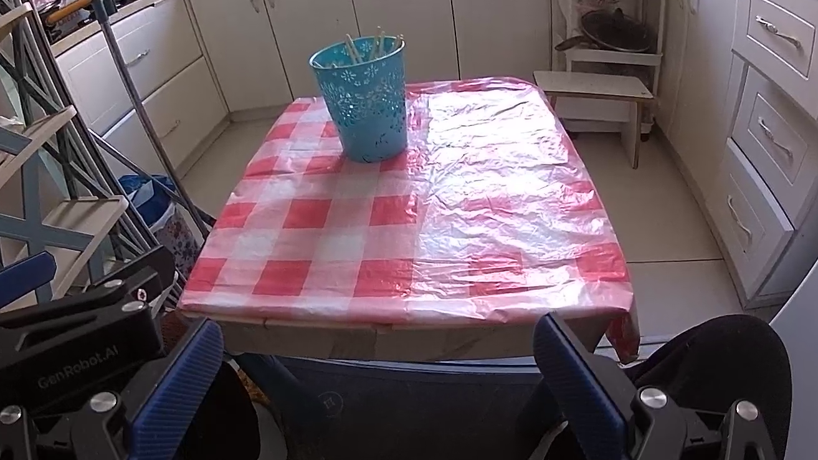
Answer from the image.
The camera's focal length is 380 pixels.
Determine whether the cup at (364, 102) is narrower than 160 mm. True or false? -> True.
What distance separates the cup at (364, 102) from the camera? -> 0.492 m.
